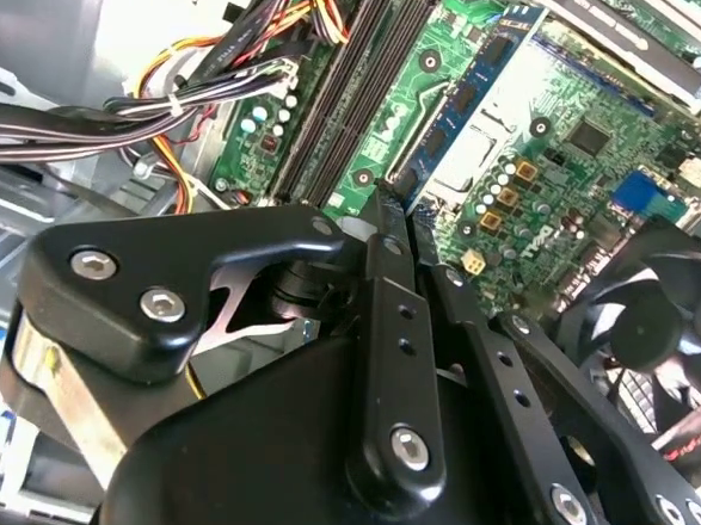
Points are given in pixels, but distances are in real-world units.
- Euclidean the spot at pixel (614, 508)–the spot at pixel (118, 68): 0.302 m
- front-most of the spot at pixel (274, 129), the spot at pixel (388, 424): The spot at pixel (388, 424)
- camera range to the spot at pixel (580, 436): 0.097 m
